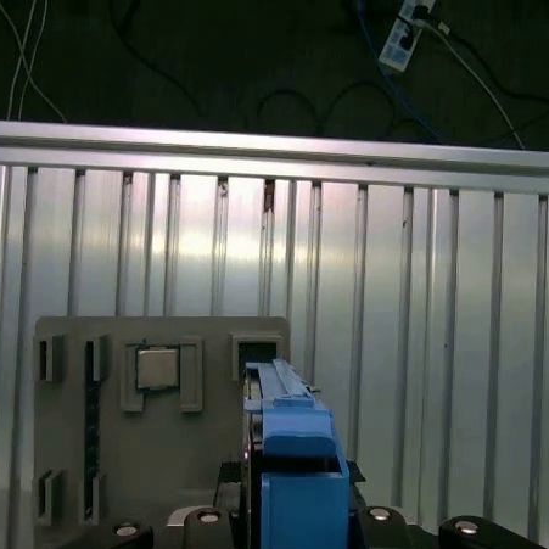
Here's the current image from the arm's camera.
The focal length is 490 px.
If a lamp at the camera lit two equally pale objects, which would get less light, the disk or the chip @ (x=156, y=369)? the chip
If you flipped this picture across its vertical axis, on which side of the disk would the chip @ (x=156, y=369) be: right or left? right
If I tell you to grab whichever is farther left in the image, which do you take, the chip @ (x=156, y=369) or the disk? the chip
Towing the chip @ (x=156, y=369) and the disk away from the lens together, is the disk the trailing one? yes
